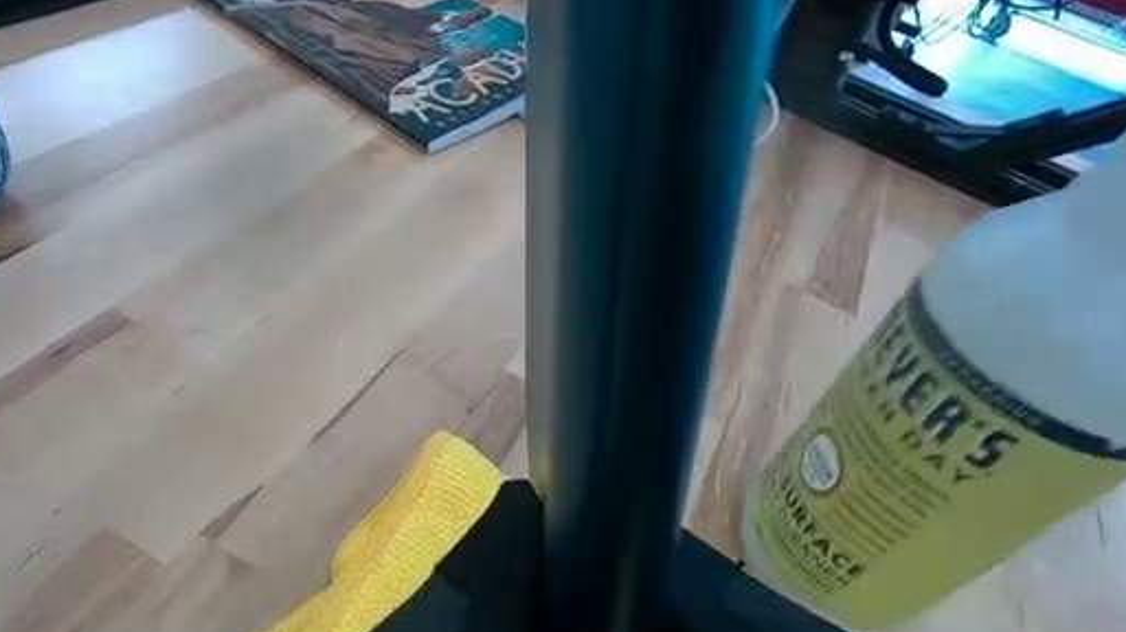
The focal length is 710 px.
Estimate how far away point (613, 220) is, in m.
0.05
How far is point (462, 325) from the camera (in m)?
0.30
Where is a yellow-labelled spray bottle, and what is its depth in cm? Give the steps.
Pixel: (1015, 391)
Opposite edges: (937, 262), (1098, 495)
Apparent size = sqrt((1098 - 937)^2 + (495 - 262)^2) = 283 px
Physical size: about 6.4 cm
Depth = focal length * physical size / apparent size = 710 * 6.4 / 283 = 16.1 cm
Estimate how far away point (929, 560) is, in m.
0.19
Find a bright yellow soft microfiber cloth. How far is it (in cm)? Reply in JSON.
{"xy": [429, 510], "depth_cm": 19.3}
